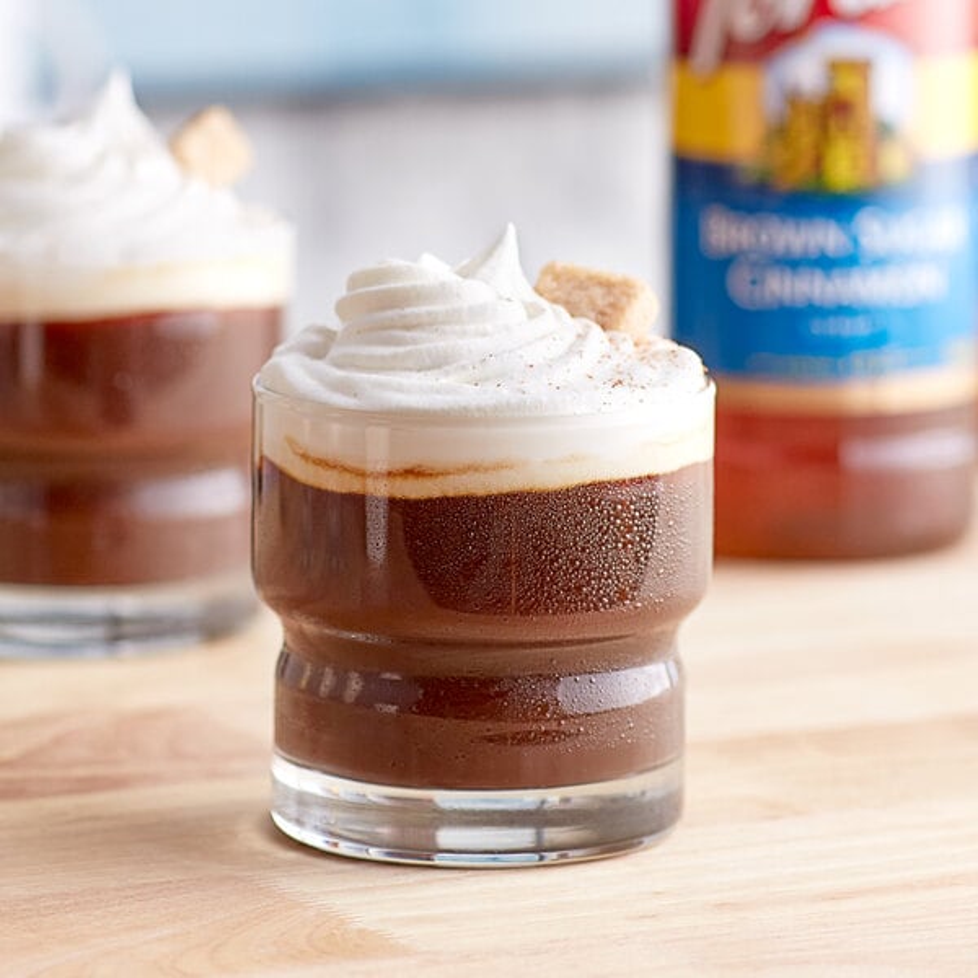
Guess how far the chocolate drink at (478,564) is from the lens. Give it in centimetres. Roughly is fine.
64 cm
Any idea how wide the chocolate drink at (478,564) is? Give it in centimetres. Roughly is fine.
8 cm
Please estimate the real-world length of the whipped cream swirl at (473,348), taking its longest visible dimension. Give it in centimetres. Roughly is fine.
8 cm
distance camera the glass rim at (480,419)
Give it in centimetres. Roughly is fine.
64 cm
